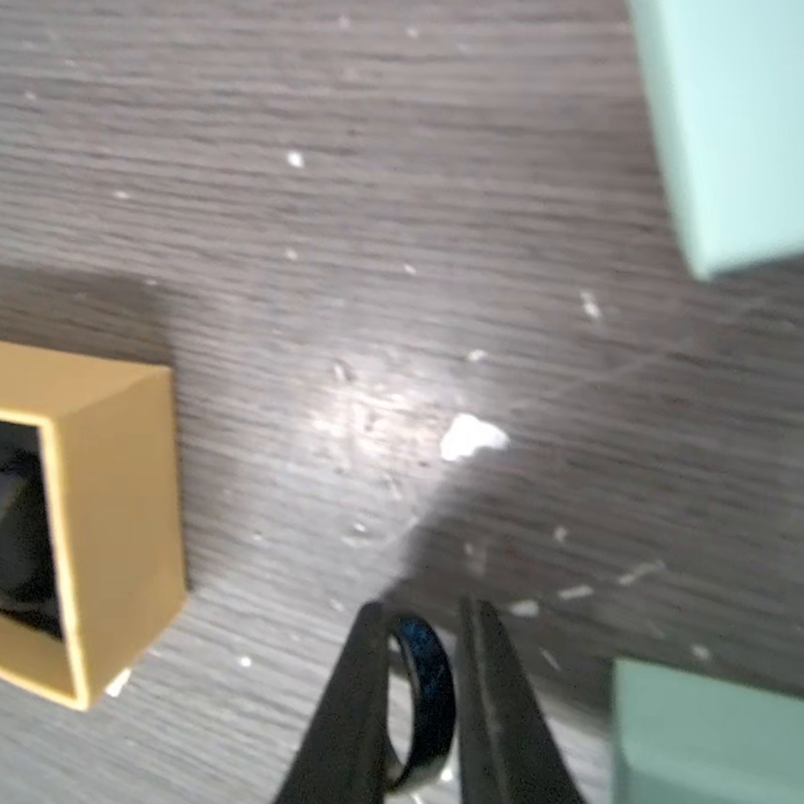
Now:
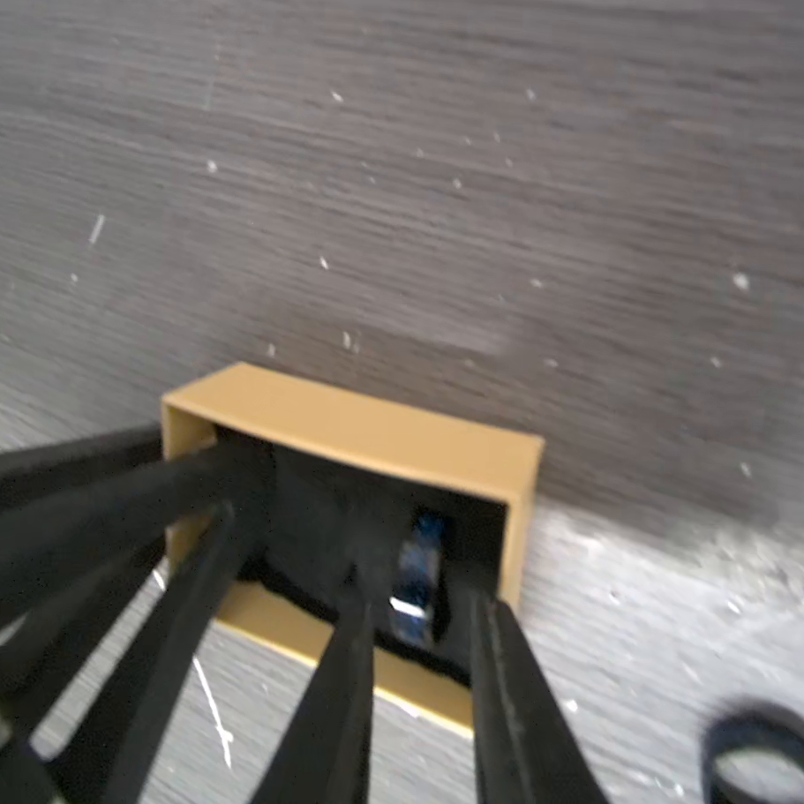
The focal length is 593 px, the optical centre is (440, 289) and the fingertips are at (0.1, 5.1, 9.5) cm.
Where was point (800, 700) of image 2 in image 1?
[437, 620]
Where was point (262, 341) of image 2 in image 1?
out of view
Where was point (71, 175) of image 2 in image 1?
out of view
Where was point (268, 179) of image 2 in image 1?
out of view
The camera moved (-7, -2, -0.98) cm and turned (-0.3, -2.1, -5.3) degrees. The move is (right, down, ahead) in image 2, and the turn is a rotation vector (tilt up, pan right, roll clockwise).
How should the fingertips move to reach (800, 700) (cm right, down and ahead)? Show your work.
In image 1: (437, 620)
Lens distortion: small
Without the rotation = (437, 620) rotated by (0.3, 2.1, 5.3) degrees = (428, 615)
Shift in x = 428 - 800 = -372 px
Pixels from centre = 428 - 440 = -12 px
Depth = (focal length * move right - pixels from centre * move ahead) / shift = (593 * (-7) - (-12) * (-0.98)) / (-372) = (-4151 - 11.76) / (-372) = -4162.76 / (-372) = 11.2 cm
Right of the camera: about 6.8 cm
Down from the camera: about 7.3 cm
From the fingertips = (right, down, depth) - fingertips = (6.8, 7.3, 11.2) - (0.1, 5.1, 9.5) = (6.7, 2.2, 1.7) cm
Between the fingers? no
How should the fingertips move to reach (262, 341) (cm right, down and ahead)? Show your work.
In image 1: out of view, so can't triangulate
Estimated depth: about 14.4 cm
Right of the camera = (x - centre x) * depth / focal length = (262 - 440) * 14.4 / 593 = -4.3 cm
Down from the camera = (y - centre y) * depth / focal length = (341 - 289) * 14.4 / 593 = 1.3 cm
From the fingertips = (right, down, depth) - fingertips = (-4.3, 1.3, 14.4) - (0.1, 5.1, 9.5) = (-4.4, -3.8, 4.9) cm
Between the fingers? no
